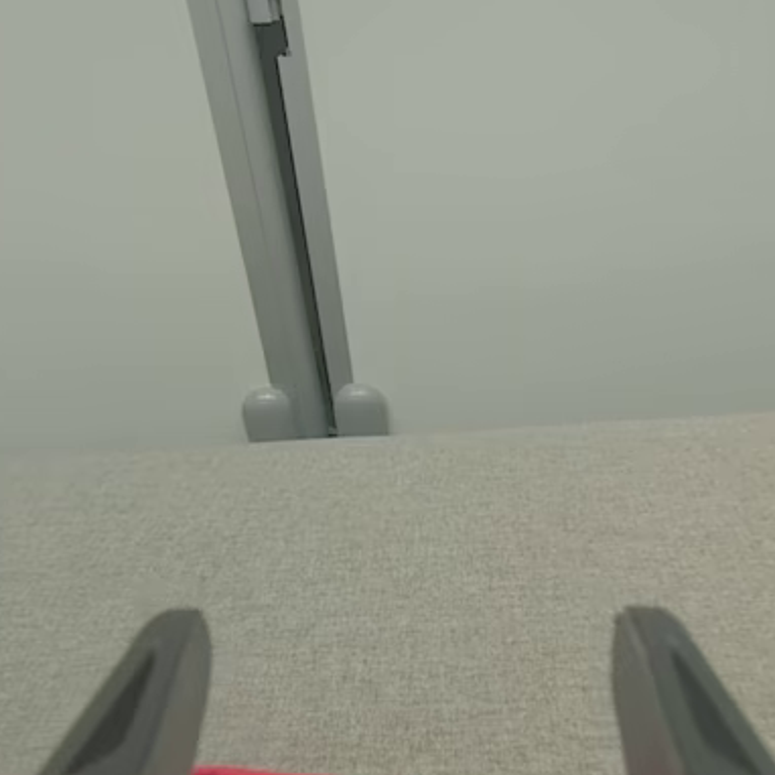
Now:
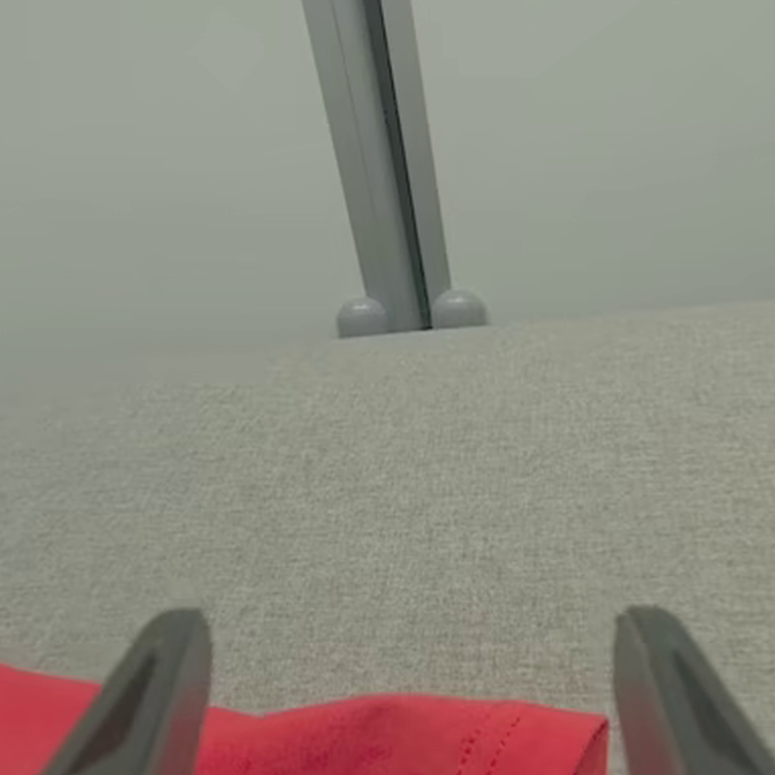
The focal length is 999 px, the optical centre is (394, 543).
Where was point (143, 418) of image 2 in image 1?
[43, 527]
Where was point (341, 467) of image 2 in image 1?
[234, 585]
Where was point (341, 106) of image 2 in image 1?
[249, 210]
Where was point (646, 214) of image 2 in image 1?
[536, 319]
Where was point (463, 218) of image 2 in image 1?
[365, 317]
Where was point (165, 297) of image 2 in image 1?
[72, 382]
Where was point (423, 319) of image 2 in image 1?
[326, 409]
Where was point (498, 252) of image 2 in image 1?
[398, 350]
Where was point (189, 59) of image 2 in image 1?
[101, 160]
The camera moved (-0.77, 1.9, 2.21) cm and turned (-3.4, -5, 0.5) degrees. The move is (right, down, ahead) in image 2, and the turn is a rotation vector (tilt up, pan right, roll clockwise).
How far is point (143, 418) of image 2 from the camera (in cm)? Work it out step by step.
Same point in image 1: (43, 527)
Lens distortion: small
With the camera's turn undone = (43, 527) rotated by (3.4, 5, -0.5) degrees = (137, 471)
Disparity in y = 471 - 418 = 53 px
Pixels from centre = 471 - 543 = -72 px
Depth = (focal length * move down - pixels from centre * move ahead) / disparity = (999 * 1.9 - (-72) * 2.21) / 53 = (1898.1 - (-159.12)) / 53 = 2057.22 / 53 = 38.8 cm
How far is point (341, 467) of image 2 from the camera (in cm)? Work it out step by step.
Same point in image 1: (234, 585)
Lens distortion: small
With the camera's turn undone = (234, 585) rotated by (3.4, 5, -0.5) degrees = (323, 527)
Disparity in y = 527 - 467 = 60 px
Pixels from centre = 527 - 543 = -16 px
Depth = (focal length * move down - pixels from centre * move ahead) / disparity = (999 * 1.9 - (-16) * 2.21) / 60 = (1898.1 - (-35.36)) / 60 = 1933.46 / 60 = 32.2 cm
